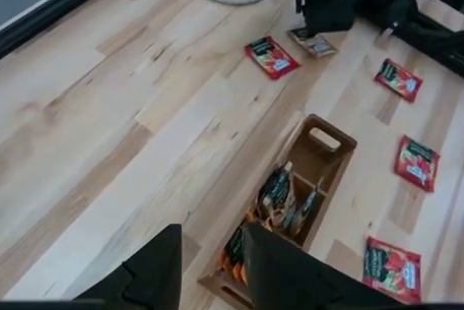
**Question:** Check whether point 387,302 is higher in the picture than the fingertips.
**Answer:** No.

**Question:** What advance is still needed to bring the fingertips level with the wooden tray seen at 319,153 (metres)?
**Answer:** I'd say 0.332 m.

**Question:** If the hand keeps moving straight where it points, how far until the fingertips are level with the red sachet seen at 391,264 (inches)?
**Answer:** The red sachet seen at 391,264: 10.1 in.

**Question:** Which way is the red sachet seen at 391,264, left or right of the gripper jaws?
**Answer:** Right, judging by the image.

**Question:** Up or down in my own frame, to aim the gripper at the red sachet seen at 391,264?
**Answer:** For pointing at the red sachet seen at 391,264, the required vertical shift in the gripper's frame is down.

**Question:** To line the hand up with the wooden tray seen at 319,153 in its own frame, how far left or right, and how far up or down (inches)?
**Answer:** Move 6.7 in to the right and 2.4 in down.

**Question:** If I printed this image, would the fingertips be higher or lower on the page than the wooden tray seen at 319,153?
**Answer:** In the image, the fingertips appear lower than the wooden tray seen at 319,153.

